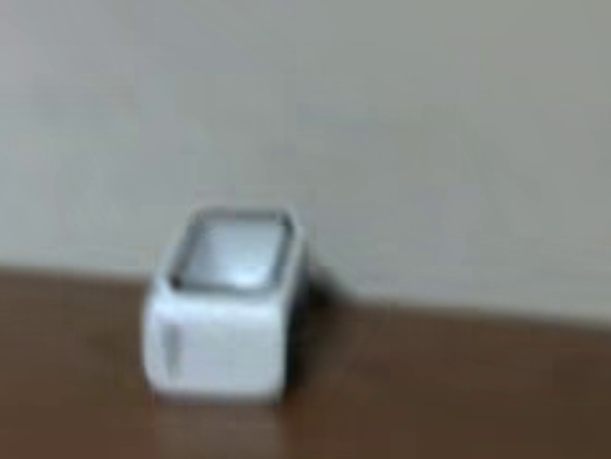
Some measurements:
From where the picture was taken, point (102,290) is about 715 mm away.
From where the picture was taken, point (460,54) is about 582 mm away.
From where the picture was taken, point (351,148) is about 632 mm away.
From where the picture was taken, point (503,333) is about 614 mm away.
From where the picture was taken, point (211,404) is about 542 mm away.
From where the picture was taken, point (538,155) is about 587 mm away.
